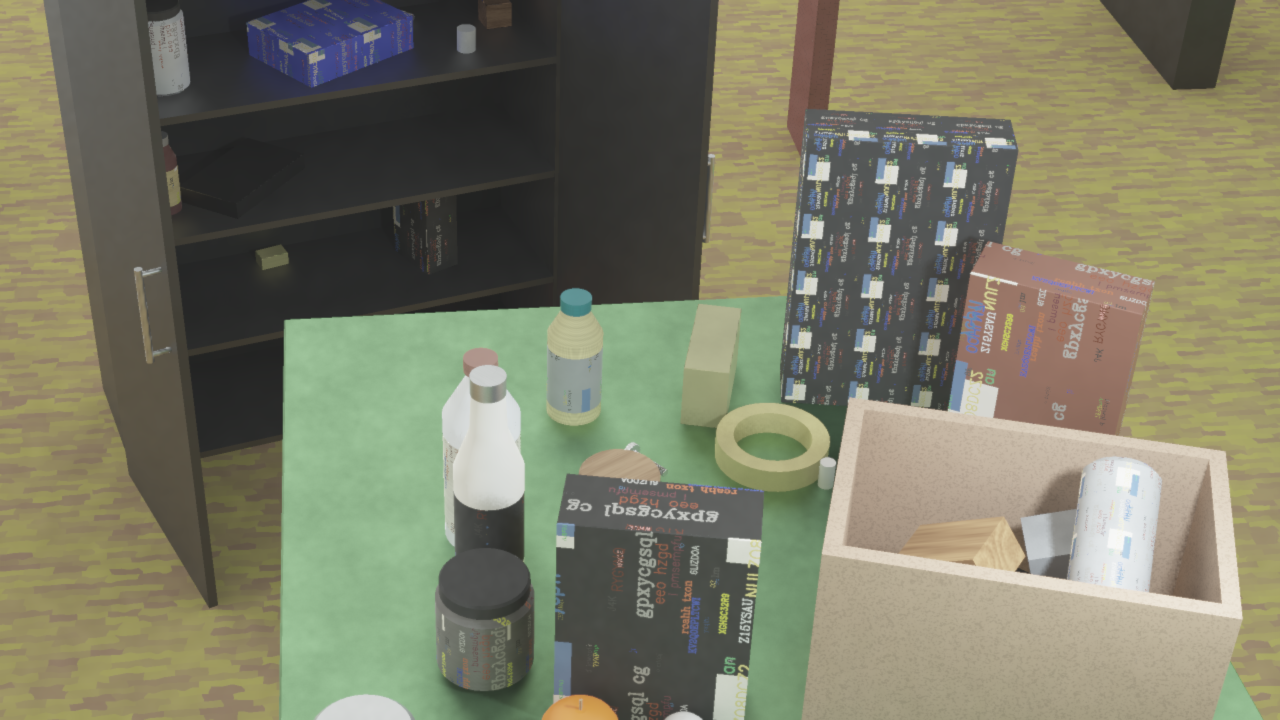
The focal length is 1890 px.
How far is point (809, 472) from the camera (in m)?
1.786
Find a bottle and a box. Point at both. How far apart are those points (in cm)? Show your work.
Bottle: pixel (489, 472), depth ≈ 155.0 cm
Box: pixel (1048, 341), depth ≈ 169.0 cm
Difference across the image ≈ 50.2 cm
Depth difference = 169.0 - 155.0 = 14.0 cm
Straight-line distance = sqrt(difference across the image^2 + depth difference^2) = sqrt(50.2^2 + 14.0^2) = 52.1 cm
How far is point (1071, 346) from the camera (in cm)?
168.3
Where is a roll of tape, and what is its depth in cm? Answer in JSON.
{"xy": [770, 470], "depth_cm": 177.3}
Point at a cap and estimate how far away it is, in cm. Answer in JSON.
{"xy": [826, 473], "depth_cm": 178.0}
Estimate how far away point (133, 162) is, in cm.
246.6
